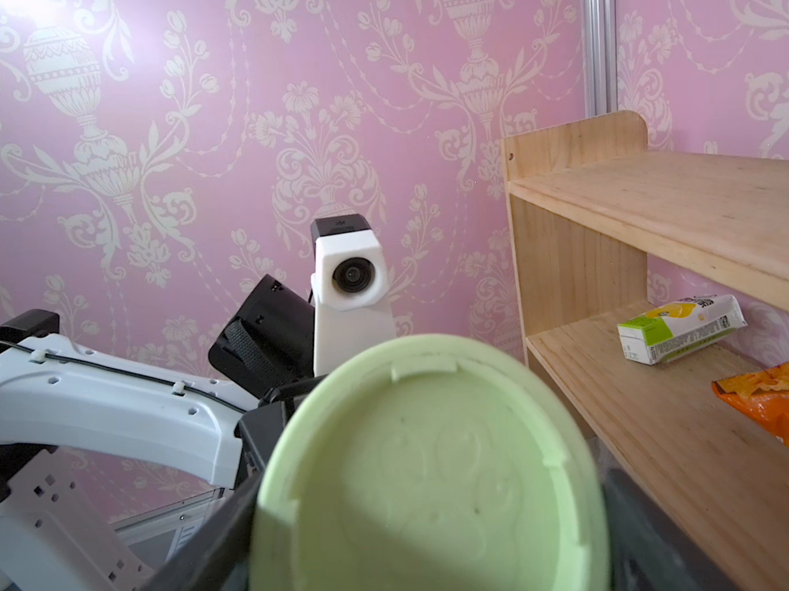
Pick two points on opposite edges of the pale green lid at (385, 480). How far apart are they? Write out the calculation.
Actual span ≈ 6.8 cm
Edge pixels: (262, 480), (596, 480)
Span in the image = 596 - 262 = 334 px
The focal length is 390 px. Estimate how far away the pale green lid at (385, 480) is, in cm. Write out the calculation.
Depth = focal length × actual span / span in the image = 390 × 6.8 / 334 = 7.9 cm
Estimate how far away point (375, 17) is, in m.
0.567
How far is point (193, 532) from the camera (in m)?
0.076
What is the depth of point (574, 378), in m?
0.477
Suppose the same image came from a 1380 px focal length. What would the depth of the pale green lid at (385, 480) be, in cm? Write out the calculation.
Depth = focal length × actual span / span in the image = 1380 × 6.8 / 334 = 28.1 cm
